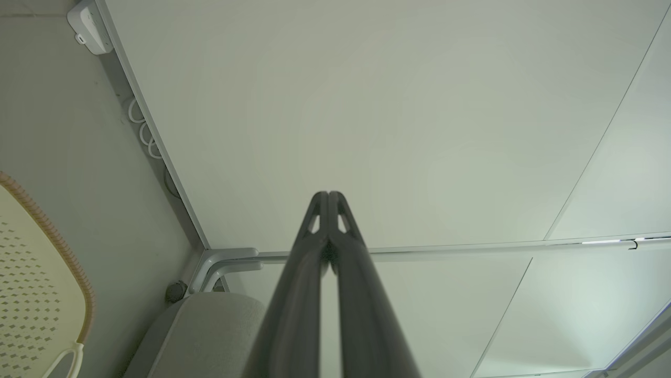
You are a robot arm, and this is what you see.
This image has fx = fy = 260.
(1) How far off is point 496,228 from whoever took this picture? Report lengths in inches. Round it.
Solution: ~33 in.
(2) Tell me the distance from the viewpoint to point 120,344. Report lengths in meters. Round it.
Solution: ~0.58 m.
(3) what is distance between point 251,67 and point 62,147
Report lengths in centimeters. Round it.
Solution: ~40 cm.
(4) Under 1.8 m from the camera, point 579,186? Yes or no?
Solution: Yes.
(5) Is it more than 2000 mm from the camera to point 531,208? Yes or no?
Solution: No.
